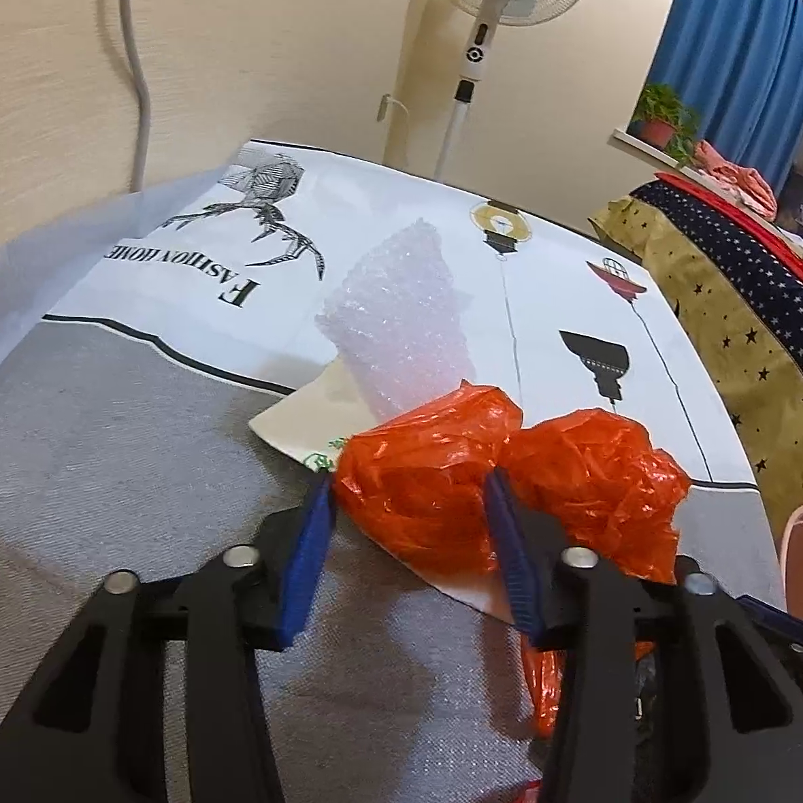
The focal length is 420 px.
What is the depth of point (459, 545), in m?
0.116
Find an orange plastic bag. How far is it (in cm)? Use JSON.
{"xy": [410, 480], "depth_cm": 11.1}
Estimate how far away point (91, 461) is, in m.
0.128
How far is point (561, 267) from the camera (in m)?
0.366
